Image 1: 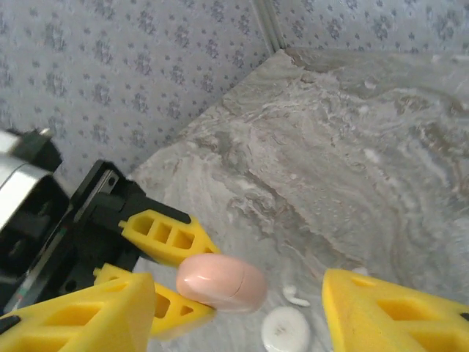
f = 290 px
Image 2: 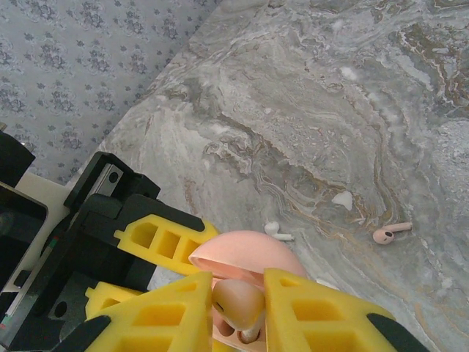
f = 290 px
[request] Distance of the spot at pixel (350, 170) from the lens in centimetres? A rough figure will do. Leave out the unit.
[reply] 30
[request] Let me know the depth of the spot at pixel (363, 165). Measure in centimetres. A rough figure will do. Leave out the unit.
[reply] 29
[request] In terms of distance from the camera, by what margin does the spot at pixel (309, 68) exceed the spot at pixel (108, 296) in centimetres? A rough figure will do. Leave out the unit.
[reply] 29
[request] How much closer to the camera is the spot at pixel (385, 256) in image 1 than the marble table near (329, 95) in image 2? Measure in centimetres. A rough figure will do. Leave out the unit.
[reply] 6
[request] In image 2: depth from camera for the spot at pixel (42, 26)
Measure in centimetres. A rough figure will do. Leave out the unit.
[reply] 53
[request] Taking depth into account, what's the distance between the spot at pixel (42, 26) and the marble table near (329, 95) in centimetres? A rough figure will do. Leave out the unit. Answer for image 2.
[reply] 54
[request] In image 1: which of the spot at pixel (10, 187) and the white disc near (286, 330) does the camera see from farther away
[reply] white disc near (286, 330)
